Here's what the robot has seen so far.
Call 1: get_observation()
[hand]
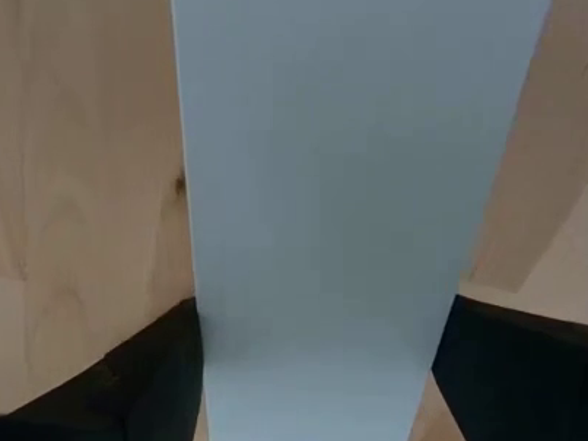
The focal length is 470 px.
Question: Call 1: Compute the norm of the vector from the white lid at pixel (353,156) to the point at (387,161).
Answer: 0.6 centimeters

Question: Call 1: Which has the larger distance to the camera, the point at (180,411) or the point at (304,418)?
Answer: the point at (304,418)

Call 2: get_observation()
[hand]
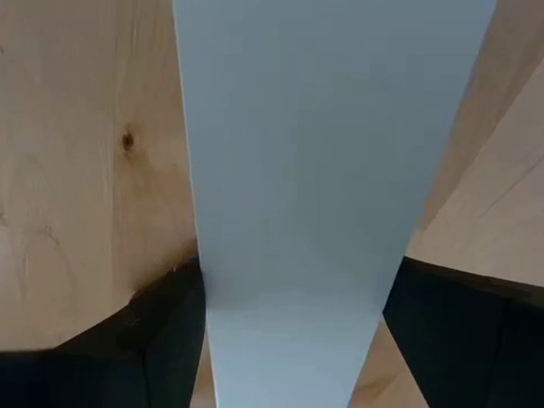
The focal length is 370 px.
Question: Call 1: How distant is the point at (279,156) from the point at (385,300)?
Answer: 3.6 centimeters

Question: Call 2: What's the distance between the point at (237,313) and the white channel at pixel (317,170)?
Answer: 5.1 centimeters

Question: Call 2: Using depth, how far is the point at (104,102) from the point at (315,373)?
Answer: 11.3 centimeters

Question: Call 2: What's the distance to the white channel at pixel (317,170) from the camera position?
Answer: 7.6 centimeters

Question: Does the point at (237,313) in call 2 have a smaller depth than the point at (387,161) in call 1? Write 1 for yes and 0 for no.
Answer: 0

